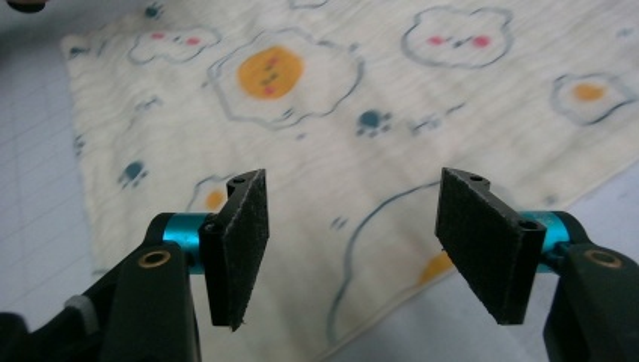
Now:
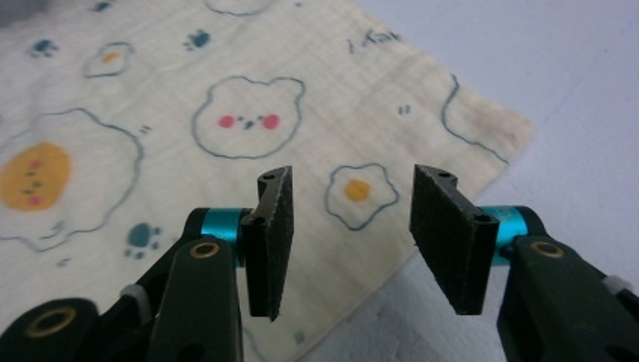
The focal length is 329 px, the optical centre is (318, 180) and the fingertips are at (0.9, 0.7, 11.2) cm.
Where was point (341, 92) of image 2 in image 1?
[551, 19]
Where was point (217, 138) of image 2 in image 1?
[430, 51]
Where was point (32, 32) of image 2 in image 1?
out of view
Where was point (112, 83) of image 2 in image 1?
[317, 12]
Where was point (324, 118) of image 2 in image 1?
[537, 39]
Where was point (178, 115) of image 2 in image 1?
[388, 34]
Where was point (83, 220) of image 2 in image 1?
[313, 107]
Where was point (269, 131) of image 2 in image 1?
[481, 48]
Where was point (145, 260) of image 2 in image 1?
[379, 137]
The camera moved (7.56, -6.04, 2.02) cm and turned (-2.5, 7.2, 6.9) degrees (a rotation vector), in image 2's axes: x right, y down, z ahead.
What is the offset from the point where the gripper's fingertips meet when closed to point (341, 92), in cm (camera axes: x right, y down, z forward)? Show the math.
Same point in image 1: (551, 19)
Lens distortion: small
Without the rotation = (551, 19) rotated by (2.5, -7.2, -6.9) degrees = (478, -10)
Parallax in x = 478 - 341 = 137 px
Pixels from centre = 478 - 318 = 160 px
Depth = (focal length * move right - pixels from centre * move ahead) / parallax = (329 * 7.56 - 160 * 2.02) / 137 = (2487.24 - 323.2) / 137 = 2164.04 / 137 = 15.8 cm
Right of the camera = (x - centre x) * depth / focal length = (341 - 318) * 15.8 / 329 = 1.1 cm
Down from the camera = (y - centre y) * depth / focal length = (92 - 180) * 15.8 / 329 = -4.2 cm
From the fingertips = (right, down, depth) - fingertips = (1.1, -4.2, 15.8) - (0.9, 0.7, 11.2) = (0.2, -4.9, 4.6) cm
Between the fingers? no
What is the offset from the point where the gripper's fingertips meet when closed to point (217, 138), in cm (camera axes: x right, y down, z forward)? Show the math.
Same point in image 1: (430, 51)
Lens distortion: small
Without the rotation = (430, 51) rotated by (2.5, -7.2, -6.9) degrees = (371, 28)
Parallax in x = 371 - 217 = 154 px
Pixels from centre = 371 - 318 = 53 px
Depth = (focal length * move right - pixels from centre * move ahead) / parallax = (329 * 7.56 - 53 * 2.02) / 154 = (2487.24 - 107.06) / 154 = 2380.18 / 154 = 15.5 cm
Right of the camera = (x - centre x) * depth / focal length = (217 - 318) * 15.5 / 329 = -4.8 cm
Down from the camera = (y - centre y) * depth / focal length = (138 - 180) * 15.5 / 329 = -2.0 cm
From the fingertips = (right, down, depth) - fingertips = (-4.8, -2.0, 15.5) - (0.9, 0.7, 11.2) = (-5.7, -2.7, 4.3) cm
Between the fingers? no
